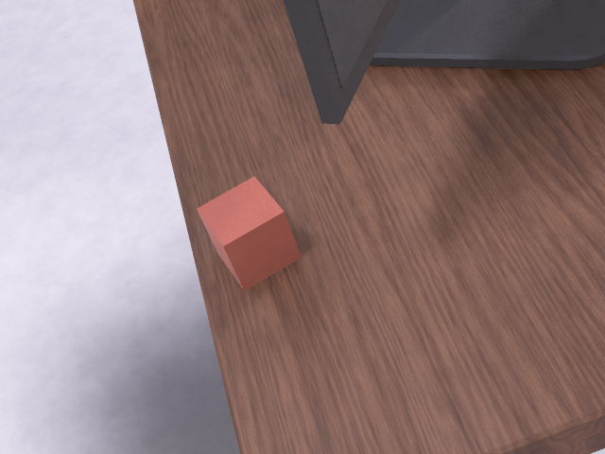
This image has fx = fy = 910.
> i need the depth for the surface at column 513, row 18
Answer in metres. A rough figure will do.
Approximately 0.55 m.
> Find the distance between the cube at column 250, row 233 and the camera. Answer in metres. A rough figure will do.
Approximately 0.45 m.
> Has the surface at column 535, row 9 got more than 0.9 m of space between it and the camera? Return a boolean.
False
